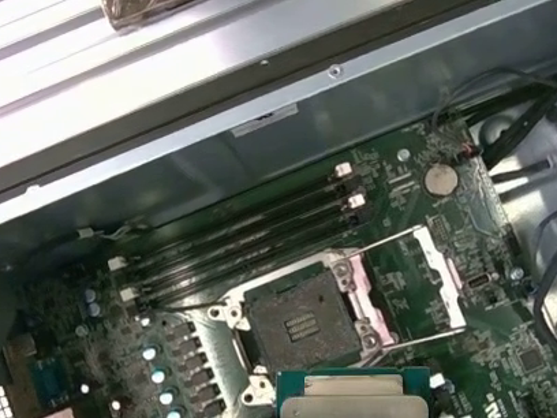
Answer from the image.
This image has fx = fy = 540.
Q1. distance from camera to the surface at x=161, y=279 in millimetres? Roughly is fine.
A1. 340 mm.

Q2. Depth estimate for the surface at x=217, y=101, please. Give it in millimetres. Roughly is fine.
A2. 197 mm.

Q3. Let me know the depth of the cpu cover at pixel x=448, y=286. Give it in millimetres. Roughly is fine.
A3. 322 mm.

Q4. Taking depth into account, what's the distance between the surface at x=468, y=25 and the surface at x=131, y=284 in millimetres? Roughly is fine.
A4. 236 mm.

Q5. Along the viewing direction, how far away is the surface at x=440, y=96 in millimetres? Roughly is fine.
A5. 304 mm.

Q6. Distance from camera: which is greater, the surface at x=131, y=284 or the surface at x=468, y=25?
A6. The surface at x=131, y=284.

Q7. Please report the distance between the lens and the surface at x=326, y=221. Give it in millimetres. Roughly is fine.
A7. 335 mm.

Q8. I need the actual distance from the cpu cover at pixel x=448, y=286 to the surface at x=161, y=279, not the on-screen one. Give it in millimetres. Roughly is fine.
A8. 176 mm.

